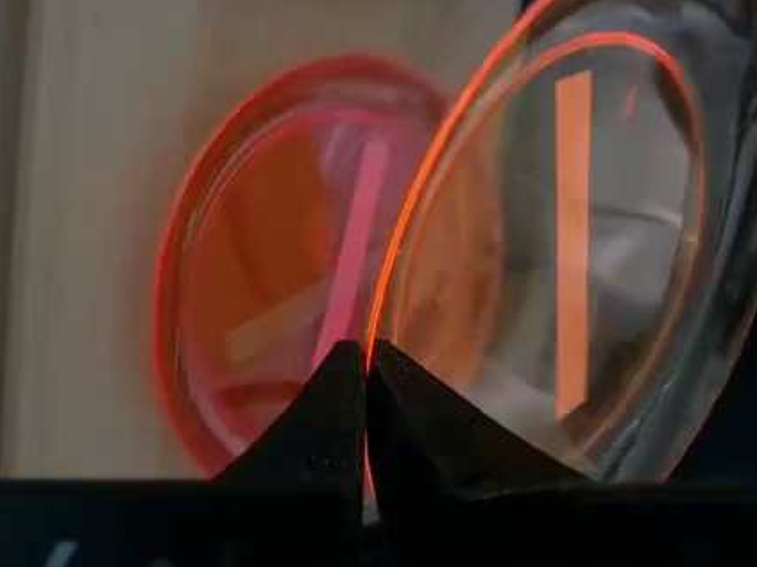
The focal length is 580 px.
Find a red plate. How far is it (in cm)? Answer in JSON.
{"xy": [260, 263], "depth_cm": 19.4}
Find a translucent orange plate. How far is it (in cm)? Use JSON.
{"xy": [580, 210], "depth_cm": 15.9}
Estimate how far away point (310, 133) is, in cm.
19.8
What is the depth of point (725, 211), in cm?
17.4
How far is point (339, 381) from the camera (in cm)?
8.4
